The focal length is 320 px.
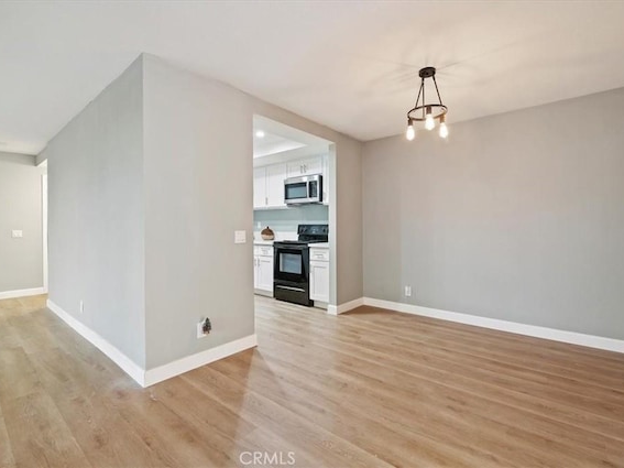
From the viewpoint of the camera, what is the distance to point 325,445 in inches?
69.4

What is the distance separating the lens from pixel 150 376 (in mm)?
2482

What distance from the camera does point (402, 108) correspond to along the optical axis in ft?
11.6

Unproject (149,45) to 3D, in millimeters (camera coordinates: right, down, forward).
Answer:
(-1151, -1335, 2333)

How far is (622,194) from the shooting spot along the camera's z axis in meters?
2.96

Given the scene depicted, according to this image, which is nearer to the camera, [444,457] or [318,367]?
[444,457]

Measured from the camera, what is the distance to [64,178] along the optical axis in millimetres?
4202

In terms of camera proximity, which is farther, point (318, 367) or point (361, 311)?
point (361, 311)

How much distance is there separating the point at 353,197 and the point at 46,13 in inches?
143

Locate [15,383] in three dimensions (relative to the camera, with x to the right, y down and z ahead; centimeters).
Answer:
(-226, 114, 255)

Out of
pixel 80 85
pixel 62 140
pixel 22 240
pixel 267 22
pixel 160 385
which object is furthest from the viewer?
pixel 22 240

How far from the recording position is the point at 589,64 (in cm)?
253

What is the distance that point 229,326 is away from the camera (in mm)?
3039

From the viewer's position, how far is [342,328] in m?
3.79

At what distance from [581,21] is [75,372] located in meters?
4.46

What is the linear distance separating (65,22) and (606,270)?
480 centimetres

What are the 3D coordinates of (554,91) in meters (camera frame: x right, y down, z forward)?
(2.34, -1.37, 3.04)

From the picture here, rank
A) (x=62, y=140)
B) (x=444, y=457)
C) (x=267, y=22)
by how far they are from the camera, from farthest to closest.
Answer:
(x=62, y=140) → (x=267, y=22) → (x=444, y=457)

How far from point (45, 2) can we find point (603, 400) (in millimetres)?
4311

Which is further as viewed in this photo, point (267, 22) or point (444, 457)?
point (267, 22)

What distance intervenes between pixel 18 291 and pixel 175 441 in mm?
5769

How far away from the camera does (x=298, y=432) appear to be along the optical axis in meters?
1.88

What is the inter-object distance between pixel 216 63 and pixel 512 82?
2.58 meters
